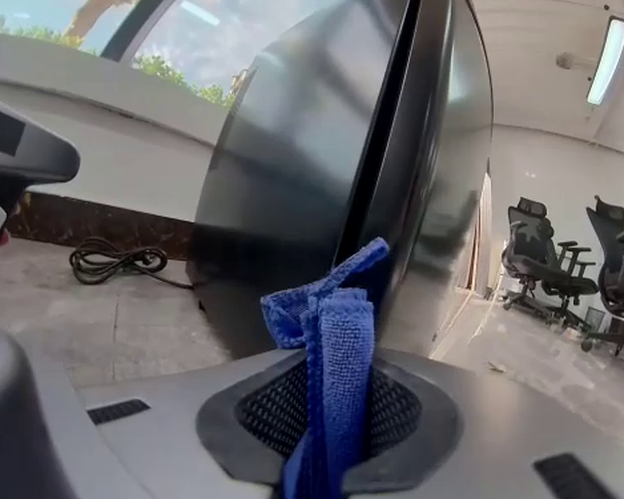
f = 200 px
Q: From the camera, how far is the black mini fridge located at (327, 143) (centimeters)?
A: roughly 12.6 centimeters
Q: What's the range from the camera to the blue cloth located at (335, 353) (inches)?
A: roughly 3.0 inches
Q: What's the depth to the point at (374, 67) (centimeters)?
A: roughly 10.6 centimeters
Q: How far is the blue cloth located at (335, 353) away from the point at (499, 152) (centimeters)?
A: roughly 378.0 centimeters
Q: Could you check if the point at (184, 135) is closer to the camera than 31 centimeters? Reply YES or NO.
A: NO
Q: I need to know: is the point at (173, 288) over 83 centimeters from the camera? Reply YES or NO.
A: NO
